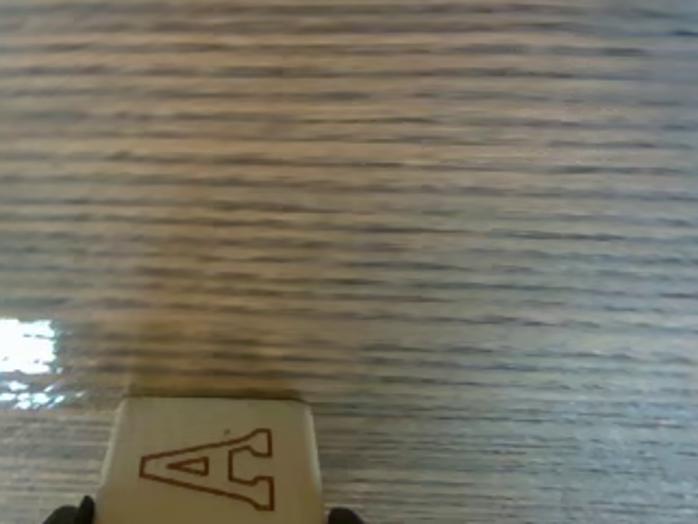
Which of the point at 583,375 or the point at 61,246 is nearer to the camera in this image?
the point at 61,246

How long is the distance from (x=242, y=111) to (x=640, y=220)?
0.055 metres

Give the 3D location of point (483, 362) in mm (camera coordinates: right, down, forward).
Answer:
(19, 15, 111)

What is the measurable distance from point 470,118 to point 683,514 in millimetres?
83

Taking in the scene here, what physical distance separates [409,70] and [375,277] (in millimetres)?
28

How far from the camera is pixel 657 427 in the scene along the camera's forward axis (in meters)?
0.121

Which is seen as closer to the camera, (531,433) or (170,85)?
(170,85)

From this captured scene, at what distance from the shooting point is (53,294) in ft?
0.312

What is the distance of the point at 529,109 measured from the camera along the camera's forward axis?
0.093 metres

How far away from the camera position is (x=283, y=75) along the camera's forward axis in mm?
86

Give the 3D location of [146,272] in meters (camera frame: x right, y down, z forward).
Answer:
(-0.028, 0.001, 0.096)

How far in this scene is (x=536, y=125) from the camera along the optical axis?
0.094 metres

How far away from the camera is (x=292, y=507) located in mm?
89

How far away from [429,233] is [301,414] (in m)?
0.033

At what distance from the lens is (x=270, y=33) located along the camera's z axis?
84 millimetres

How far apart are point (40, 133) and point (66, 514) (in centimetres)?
4.8

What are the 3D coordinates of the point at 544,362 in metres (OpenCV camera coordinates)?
(0.028, 0.015, 0.112)

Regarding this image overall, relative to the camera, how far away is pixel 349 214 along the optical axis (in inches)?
3.78

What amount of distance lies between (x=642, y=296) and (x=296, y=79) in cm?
5.8

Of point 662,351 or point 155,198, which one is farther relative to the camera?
point 662,351

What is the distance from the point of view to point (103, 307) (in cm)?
9.7
